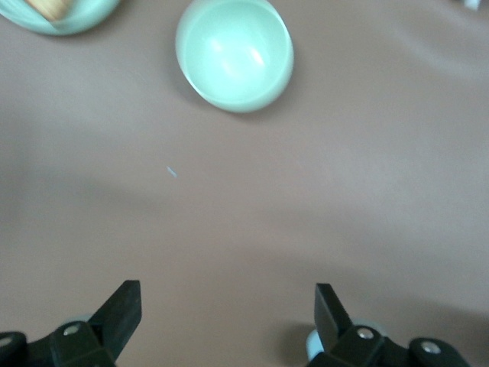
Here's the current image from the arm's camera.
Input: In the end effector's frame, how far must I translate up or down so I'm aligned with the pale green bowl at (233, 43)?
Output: Shift 23.1cm up.
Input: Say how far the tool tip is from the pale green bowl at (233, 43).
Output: My estimate: 34.0cm.
